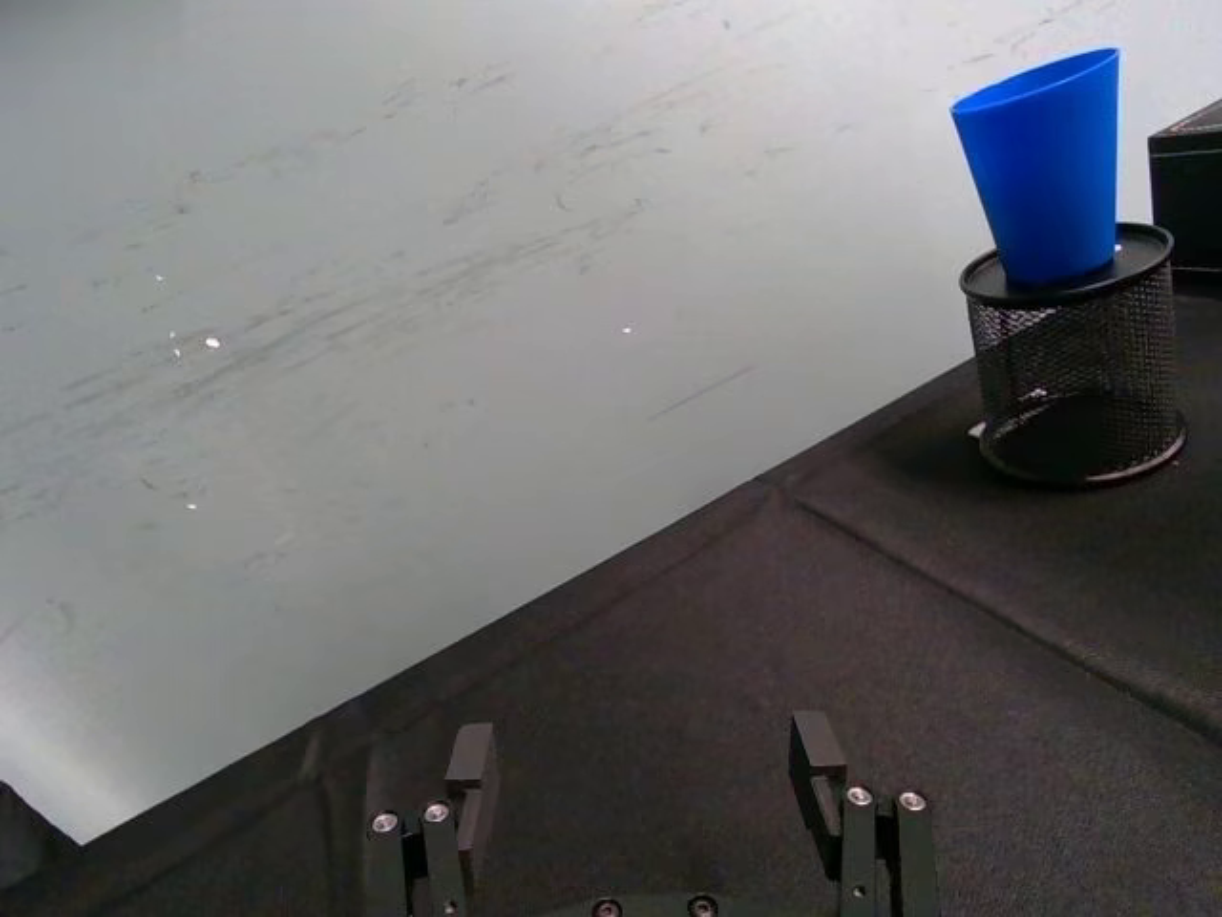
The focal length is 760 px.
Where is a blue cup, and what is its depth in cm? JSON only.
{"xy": [1037, 132], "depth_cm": 29.8}
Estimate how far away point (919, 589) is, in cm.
33.3
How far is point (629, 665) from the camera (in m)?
0.363
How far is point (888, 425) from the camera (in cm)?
46.3
